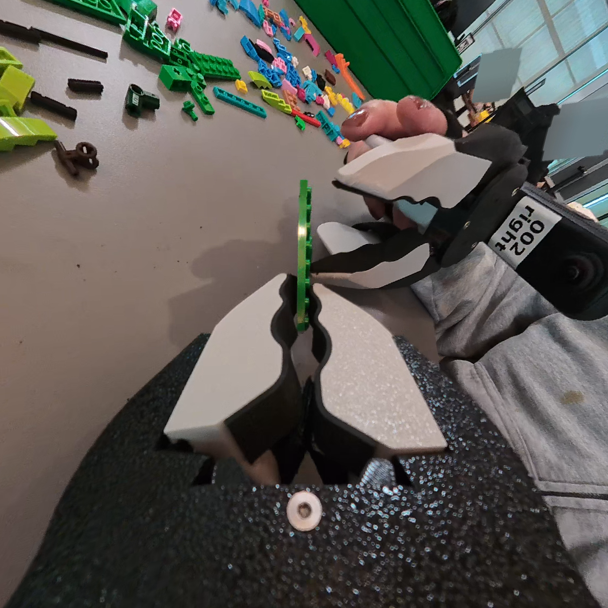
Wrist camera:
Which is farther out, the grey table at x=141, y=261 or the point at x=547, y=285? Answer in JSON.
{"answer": "point at x=547, y=285"}
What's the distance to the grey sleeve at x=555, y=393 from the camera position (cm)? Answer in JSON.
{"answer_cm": 23.8}
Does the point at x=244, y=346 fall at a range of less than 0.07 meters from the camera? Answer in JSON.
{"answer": false}
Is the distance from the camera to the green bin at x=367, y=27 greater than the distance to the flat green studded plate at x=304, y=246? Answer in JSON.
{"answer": true}
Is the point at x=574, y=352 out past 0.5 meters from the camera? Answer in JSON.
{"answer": false}
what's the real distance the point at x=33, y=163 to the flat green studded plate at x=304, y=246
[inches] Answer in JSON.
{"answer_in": 4.4}
